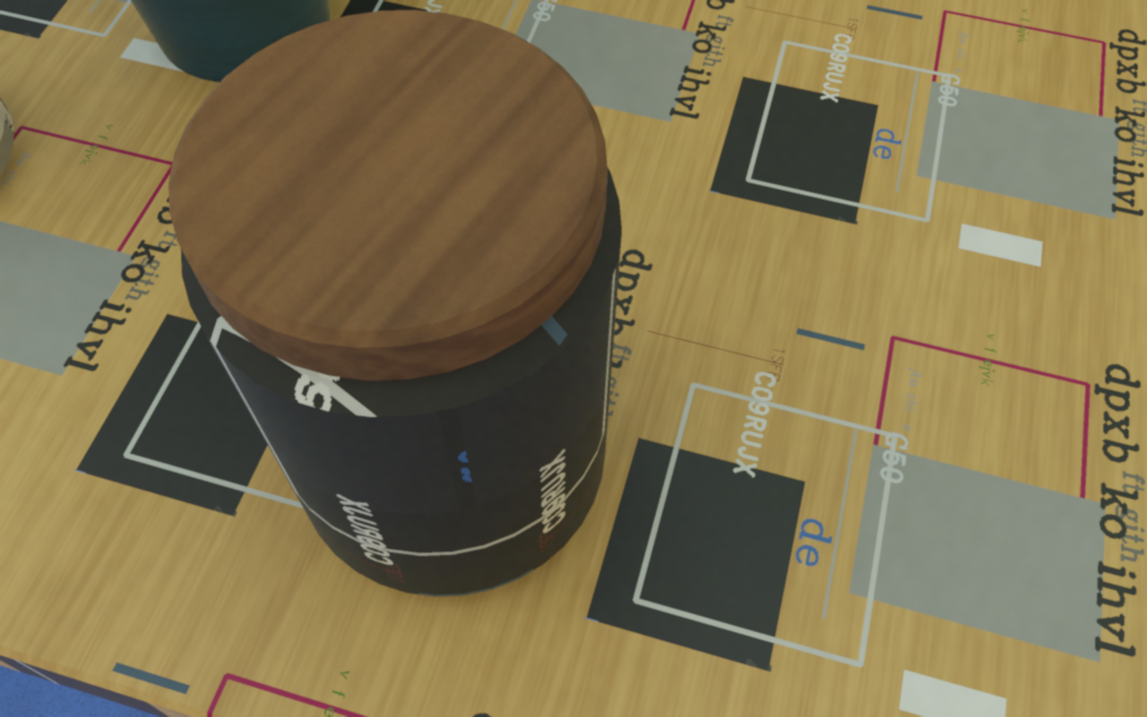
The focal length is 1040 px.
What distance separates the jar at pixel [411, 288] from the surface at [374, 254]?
Just about 0.4 inches.

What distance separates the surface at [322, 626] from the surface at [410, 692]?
Just about 1.2 inches.

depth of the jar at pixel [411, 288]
Somewhere near 6.9 inches.

